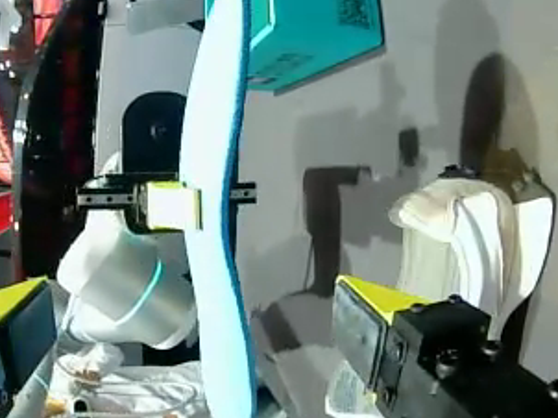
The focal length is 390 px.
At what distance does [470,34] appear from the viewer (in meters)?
0.296

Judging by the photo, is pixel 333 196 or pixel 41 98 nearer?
pixel 333 196

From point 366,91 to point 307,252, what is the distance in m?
0.284

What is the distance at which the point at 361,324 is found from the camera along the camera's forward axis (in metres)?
0.104

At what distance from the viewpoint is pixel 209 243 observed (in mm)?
195

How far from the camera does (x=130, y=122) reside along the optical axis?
0.921 feet

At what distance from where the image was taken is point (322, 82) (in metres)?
0.570

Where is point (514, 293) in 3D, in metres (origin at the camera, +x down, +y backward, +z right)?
(0.068, -0.250, 0.178)

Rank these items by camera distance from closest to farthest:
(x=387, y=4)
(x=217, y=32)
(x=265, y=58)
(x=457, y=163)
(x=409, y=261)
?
(x=217, y=32)
(x=409, y=261)
(x=457, y=163)
(x=387, y=4)
(x=265, y=58)

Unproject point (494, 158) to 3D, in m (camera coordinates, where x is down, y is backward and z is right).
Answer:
(-0.034, -0.293, 0.183)

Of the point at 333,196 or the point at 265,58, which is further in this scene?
the point at 333,196

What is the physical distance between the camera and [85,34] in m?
2.223

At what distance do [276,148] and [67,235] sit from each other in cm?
223.8

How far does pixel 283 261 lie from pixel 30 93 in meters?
2.320

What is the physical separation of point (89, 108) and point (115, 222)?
7.524 ft

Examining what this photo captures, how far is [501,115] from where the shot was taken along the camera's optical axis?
11.04 inches

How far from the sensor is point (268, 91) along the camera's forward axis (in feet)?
2.593

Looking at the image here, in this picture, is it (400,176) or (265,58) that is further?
(265,58)

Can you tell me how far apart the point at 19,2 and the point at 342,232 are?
6892mm

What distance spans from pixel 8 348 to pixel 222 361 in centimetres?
14.5

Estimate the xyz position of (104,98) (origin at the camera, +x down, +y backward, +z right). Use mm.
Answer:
(-721, -2343, -1150)

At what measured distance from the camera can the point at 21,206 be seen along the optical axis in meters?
2.291

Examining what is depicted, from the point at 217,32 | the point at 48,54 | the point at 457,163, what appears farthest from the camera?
the point at 48,54
